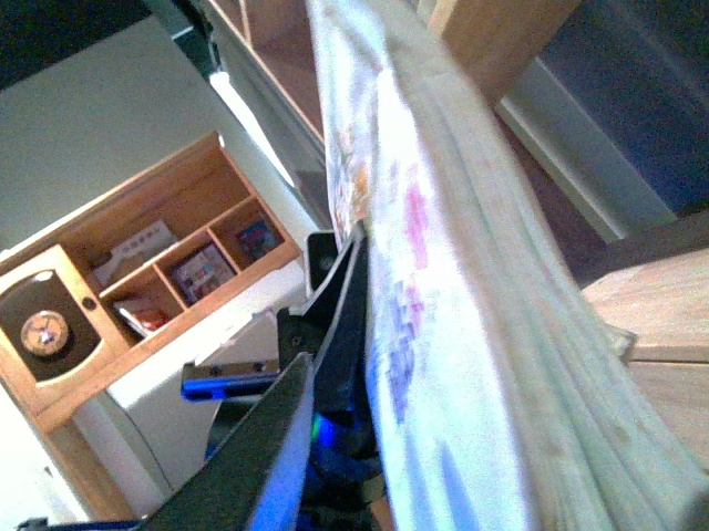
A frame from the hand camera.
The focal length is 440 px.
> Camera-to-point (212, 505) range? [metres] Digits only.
0.062
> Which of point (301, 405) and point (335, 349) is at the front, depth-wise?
point (301, 405)
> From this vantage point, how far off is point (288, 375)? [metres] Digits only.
0.092
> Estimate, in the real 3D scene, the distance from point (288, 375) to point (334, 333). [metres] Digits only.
0.081
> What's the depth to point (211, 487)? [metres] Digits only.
0.063
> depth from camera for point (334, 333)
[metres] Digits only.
0.173
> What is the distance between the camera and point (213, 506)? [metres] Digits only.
0.062
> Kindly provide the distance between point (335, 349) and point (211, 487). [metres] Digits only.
0.110
